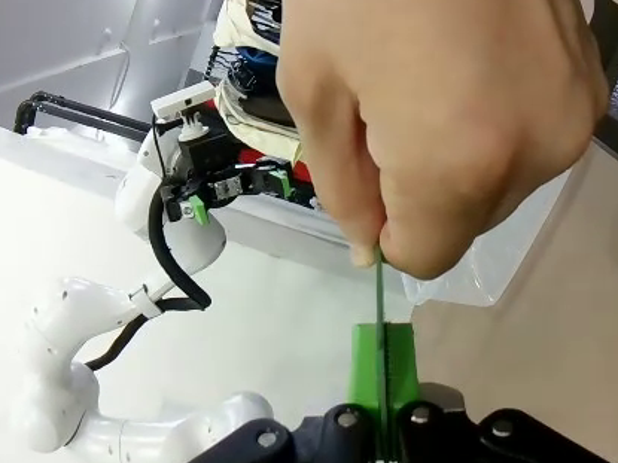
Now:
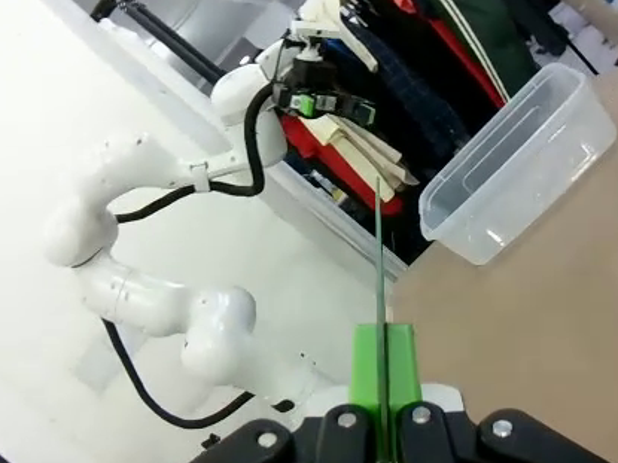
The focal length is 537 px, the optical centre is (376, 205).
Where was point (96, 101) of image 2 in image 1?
[51, 216]
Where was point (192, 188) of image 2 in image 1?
[143, 316]
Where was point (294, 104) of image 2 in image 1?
[186, 214]
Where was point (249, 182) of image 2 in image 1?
[199, 288]
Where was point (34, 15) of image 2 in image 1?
out of view
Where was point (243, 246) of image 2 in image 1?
[254, 299]
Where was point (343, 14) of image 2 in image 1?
[256, 25]
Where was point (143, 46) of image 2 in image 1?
[77, 138]
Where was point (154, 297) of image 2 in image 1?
[157, 444]
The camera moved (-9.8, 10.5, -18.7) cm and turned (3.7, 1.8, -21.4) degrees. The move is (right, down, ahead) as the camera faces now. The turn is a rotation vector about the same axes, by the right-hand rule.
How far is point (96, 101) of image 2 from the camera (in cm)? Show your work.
In image 1: (51, 216)
Lens distortion: too large to triangulate
Depth by eye ≈ 186.0 cm
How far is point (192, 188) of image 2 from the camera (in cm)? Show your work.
In image 1: (143, 316)
Lens distortion: too large to triangulate
Depth by eye ≈ 94.1 cm
